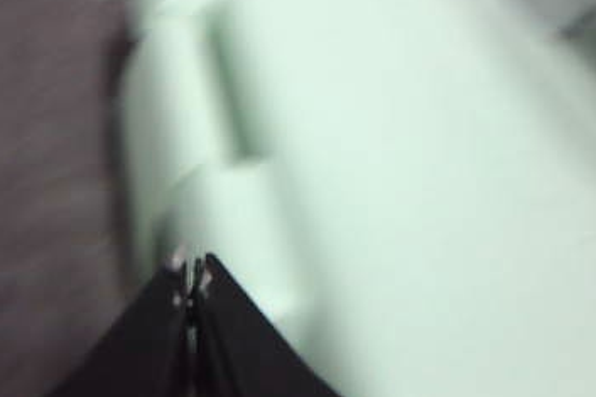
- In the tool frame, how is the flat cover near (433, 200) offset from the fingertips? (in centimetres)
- Right by 6.8 centimetres, down by 3.3 centimetres, forward by 8.9 centimetres
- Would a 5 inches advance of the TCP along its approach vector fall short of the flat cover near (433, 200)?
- No
